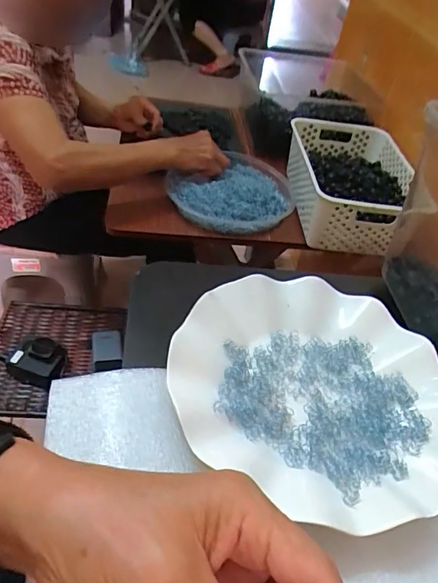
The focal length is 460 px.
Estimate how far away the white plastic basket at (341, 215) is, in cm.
88.3
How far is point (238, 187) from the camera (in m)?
0.83
